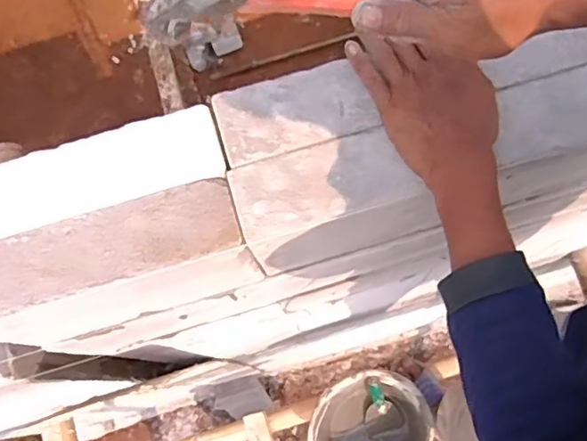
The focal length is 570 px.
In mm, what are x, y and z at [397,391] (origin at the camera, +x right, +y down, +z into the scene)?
(247, 405, 1327)

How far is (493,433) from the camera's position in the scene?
0.374 m

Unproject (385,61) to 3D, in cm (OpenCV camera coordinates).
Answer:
(8.5, -14.6, 53.9)

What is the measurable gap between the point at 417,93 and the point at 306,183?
0.128 metres

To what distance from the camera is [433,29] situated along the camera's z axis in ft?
1.268

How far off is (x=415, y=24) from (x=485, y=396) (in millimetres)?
257

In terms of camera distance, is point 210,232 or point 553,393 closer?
point 553,393

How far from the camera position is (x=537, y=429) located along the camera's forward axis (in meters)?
0.363

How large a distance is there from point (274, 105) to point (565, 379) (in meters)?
0.345

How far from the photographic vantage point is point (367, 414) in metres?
1.380

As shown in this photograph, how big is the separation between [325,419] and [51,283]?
2.950 ft

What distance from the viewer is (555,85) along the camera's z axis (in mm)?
553

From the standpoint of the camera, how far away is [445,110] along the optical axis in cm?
52.2

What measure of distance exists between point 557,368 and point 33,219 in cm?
46.9

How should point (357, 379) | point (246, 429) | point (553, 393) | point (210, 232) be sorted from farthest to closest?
point (246, 429) → point (357, 379) → point (210, 232) → point (553, 393)

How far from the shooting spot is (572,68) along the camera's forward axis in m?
0.556

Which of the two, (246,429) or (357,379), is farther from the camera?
(246,429)

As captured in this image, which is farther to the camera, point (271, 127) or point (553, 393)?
point (271, 127)

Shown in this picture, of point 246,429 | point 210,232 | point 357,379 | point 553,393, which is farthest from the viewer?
point 246,429

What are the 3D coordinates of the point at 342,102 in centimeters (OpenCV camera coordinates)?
(4.7, -11.0, 55.1)

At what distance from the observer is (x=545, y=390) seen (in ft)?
1.238

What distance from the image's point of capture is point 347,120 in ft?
1.806

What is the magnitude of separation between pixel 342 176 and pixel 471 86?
0.144m
